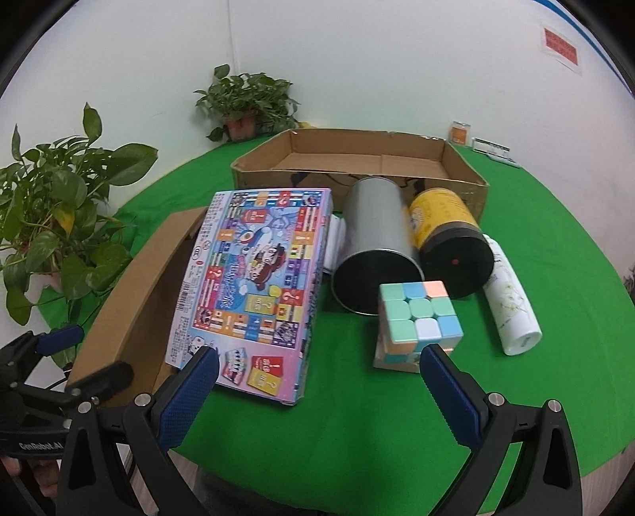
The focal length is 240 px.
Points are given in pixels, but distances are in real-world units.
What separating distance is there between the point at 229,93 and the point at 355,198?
85.6cm

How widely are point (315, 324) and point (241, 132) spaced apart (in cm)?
95.2

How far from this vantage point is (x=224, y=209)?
0.24 meters

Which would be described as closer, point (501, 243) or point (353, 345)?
point (353, 345)

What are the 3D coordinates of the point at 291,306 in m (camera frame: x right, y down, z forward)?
(-0.023, 0.027, 0.186)

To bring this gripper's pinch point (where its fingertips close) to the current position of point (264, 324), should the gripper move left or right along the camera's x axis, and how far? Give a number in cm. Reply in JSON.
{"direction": "left", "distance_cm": 4.5}

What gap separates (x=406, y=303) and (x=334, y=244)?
0.09 meters

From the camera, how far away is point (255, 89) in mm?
752

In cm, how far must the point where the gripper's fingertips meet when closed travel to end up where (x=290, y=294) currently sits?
6.7

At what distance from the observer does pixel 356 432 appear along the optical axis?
6.21 inches

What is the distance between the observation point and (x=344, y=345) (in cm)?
22.0

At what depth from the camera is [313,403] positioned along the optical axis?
17.9cm

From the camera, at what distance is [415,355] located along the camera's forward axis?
17.0 centimetres

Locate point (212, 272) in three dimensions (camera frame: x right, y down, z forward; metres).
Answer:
(-0.100, 0.002, 0.210)

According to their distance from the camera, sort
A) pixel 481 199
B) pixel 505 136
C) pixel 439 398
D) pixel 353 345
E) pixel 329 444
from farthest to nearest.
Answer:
1. pixel 505 136
2. pixel 481 199
3. pixel 353 345
4. pixel 329 444
5. pixel 439 398

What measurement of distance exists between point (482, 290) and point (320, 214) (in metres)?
0.22

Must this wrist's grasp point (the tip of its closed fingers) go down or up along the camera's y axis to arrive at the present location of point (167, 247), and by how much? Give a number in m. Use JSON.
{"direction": "up", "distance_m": 0.058}

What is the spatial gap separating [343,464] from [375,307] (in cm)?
15.0

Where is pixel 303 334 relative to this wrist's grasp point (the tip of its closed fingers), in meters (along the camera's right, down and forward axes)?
(-0.014, 0.011, 0.047)

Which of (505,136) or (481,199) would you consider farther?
(505,136)

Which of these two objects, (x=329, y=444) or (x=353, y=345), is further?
(x=353, y=345)

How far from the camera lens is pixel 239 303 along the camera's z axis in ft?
0.63

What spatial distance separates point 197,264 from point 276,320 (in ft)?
0.34

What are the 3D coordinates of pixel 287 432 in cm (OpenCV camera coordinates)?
(-2.7, 12.9, 16.1)

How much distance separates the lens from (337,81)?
779 millimetres

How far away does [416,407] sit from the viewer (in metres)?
0.17

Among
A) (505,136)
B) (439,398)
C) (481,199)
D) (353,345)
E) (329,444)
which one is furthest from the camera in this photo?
(505,136)
